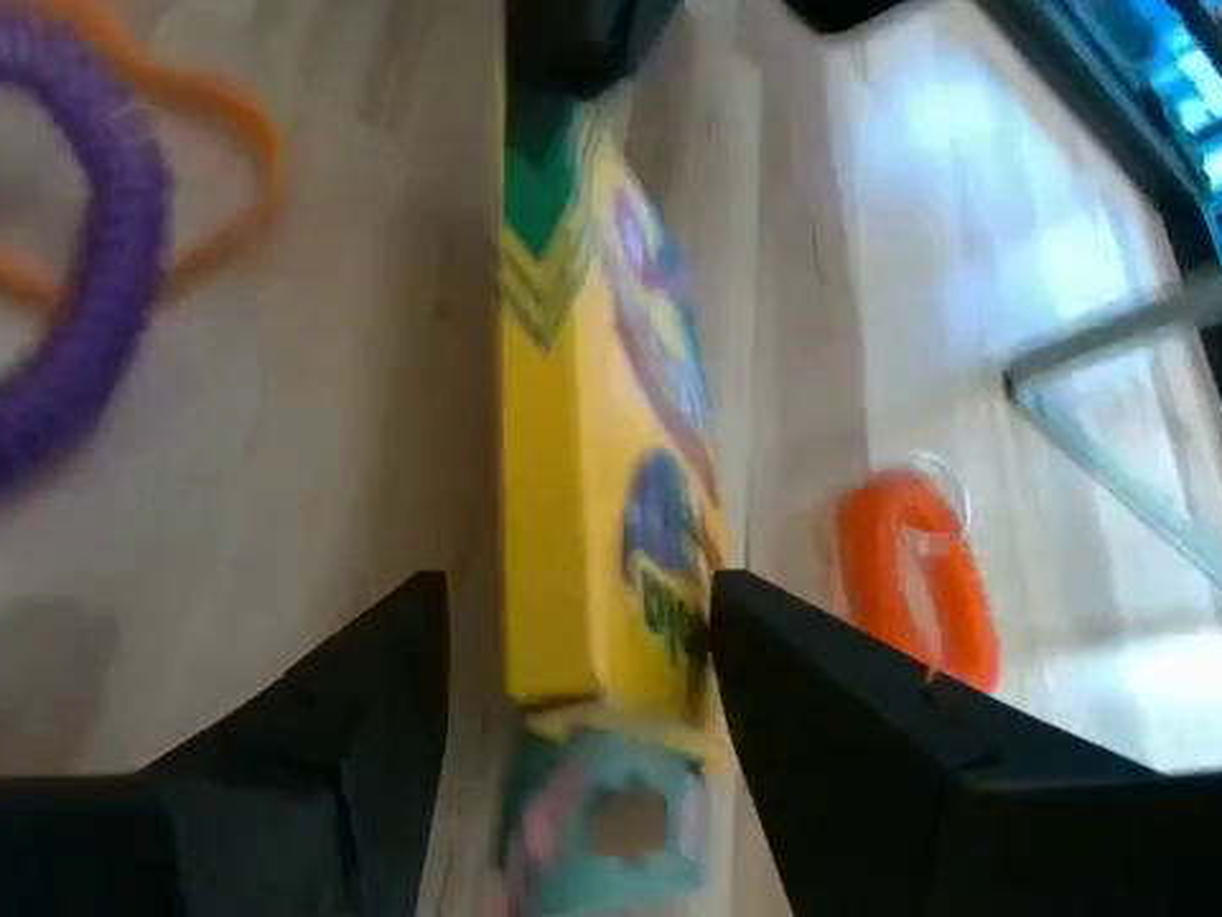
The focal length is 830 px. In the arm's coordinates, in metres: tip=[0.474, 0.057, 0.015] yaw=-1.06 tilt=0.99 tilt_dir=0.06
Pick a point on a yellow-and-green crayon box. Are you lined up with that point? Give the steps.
Yellow-and-green crayon box: pixel (612, 495)
Spot straight below the gripper: (600, 592)
Offset right in the image ≈ -0.013 m
Offset up in the image ≈ 0.003 m
Image right, in the arm's axes = (cos(yaw), sin(yaw)) = (cos(-1.06), sin(-1.06)) = (0.489, -0.872)
Image up, in the arm's axes = (-sin(yaw), cos(yaw)) = (0.872, 0.489)
Move = offset right × image right + offset up × image up = -0.013 × (0.489, -0.872) + 0.003 × (0.872, 0.489) = (-0.004, 0.013) m
Target = tip + move = (0.474, 0.057) + (-0.004, 0.013) = (0.470, 0.070) m
Length of the move = √((-0.004)² + 0.013²) = 0.014 m
Lined up (within 0.02 m)? 0.014 < 0.02, so yes
